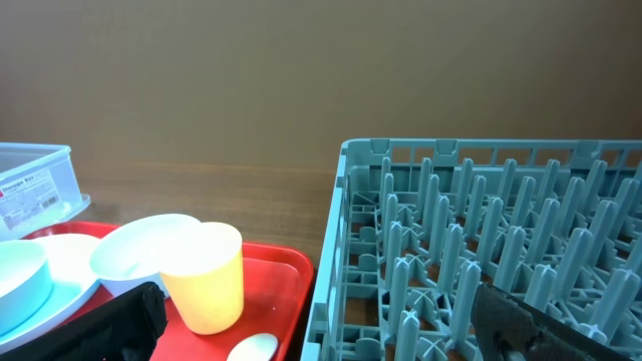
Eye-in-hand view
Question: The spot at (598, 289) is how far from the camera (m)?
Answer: about 0.32 m

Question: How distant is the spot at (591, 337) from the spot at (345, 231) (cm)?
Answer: about 21 cm

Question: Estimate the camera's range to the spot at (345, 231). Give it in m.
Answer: about 0.35 m

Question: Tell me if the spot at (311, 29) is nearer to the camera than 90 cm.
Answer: yep

